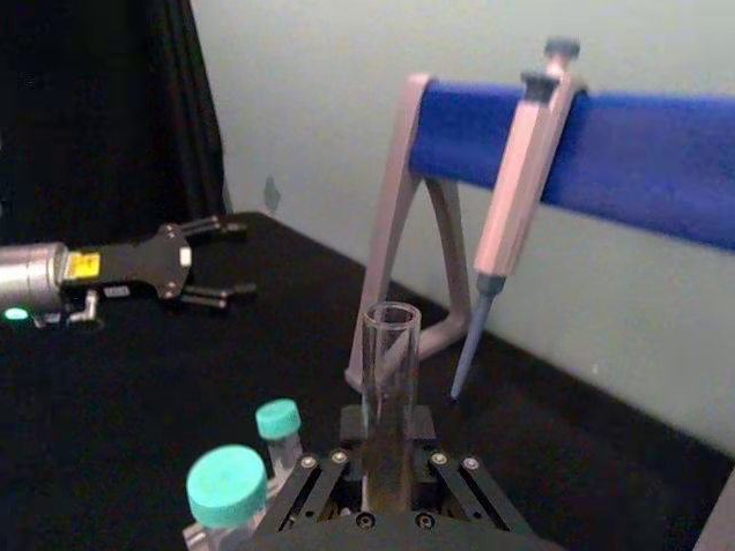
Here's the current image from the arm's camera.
- Report the point-to-point distance between the spot at pixel (32, 125) and the spot at pixel (570, 359). Measure in meters. No need to be exact.
- 0.93 m
- Please verify whether the lens is less than 0.43 m from the spot at pixel (32, 125).
- Nope
- Camera distance of the spot at pixel (296, 35), in meters? No need to be exact.
- 0.64 m
- Next: depth of the spot at pixel (570, 359) minus depth of the spot at pixel (69, 449). Measure in meters. No need to be exact.
- 0.08 m
